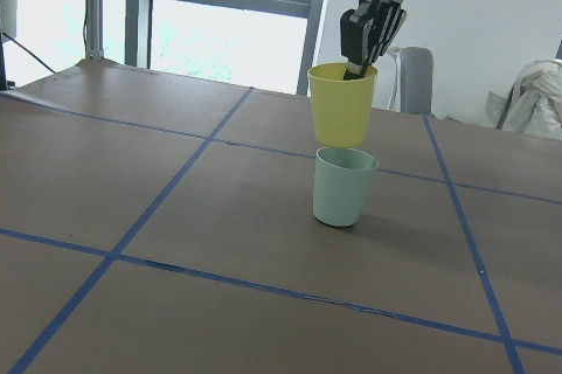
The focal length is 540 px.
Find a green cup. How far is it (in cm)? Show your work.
Position in the image: (344, 186)
Endpoints: (313, 186), (370, 189)
Size in pixels = √((370 - 313)² + (189 - 186)²) = 57 px
Actual size ≈ 7.0 cm
Depth = focal length × actual size / size in pixels = 540 × 7.0 / 57 = 66.3 cm
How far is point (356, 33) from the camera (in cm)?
58.0
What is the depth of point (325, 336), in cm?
49.0
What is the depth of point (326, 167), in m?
0.65
